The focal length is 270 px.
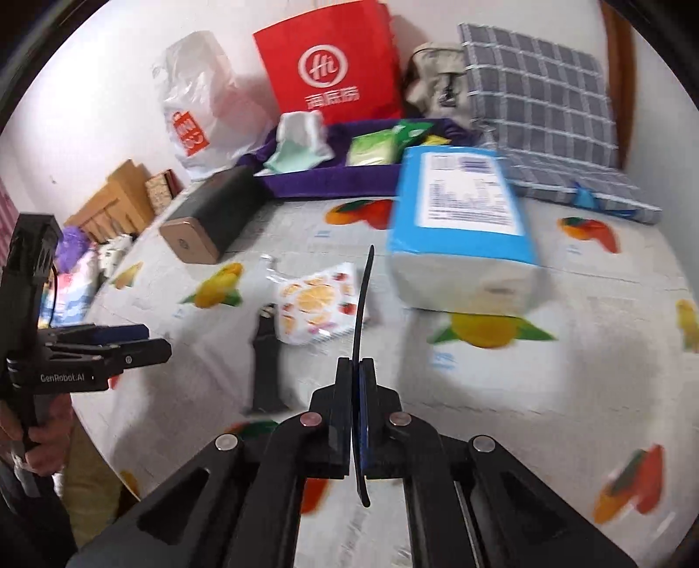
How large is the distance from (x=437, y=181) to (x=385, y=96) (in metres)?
0.31

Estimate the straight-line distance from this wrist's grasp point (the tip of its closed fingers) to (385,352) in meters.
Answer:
0.04

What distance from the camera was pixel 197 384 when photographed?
0.18 m

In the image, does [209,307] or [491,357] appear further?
[209,307]

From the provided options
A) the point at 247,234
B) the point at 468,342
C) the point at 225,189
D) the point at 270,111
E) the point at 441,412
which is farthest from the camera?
the point at 270,111

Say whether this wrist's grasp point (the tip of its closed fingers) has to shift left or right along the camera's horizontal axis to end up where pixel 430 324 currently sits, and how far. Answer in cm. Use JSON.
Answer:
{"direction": "right", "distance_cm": 5.0}

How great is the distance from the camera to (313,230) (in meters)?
0.27

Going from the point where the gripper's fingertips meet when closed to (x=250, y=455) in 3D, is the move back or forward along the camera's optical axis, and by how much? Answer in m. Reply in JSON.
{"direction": "back", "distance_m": 0.064}

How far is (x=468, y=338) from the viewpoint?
0.16 m

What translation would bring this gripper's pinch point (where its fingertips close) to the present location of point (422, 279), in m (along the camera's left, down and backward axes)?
(-0.039, -0.047, -0.029)

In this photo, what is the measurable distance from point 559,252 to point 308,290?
0.23 m

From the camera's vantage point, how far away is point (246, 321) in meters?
0.21

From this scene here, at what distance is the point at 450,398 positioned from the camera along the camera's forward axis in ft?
0.47

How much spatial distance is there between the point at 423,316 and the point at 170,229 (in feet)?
0.92

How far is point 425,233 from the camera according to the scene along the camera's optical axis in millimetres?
149

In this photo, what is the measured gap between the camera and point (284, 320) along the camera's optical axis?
203 mm

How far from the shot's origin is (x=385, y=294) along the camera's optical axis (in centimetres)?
20.1

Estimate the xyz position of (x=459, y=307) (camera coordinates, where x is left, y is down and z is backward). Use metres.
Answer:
(-0.069, 0.007, -0.171)

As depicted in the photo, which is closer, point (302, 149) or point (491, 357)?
point (491, 357)

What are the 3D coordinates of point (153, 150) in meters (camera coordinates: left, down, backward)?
(0.698, -0.509, -0.632)

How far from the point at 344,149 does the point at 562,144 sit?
0.36 m

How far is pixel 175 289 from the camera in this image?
10.41 inches

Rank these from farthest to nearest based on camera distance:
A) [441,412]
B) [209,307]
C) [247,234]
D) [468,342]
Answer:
[247,234], [209,307], [468,342], [441,412]

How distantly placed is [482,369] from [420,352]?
41mm

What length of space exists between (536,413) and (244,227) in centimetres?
34.3

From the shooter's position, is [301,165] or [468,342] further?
[301,165]

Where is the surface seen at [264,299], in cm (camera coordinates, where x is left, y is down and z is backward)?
(7.8, 0.3, -22.3)
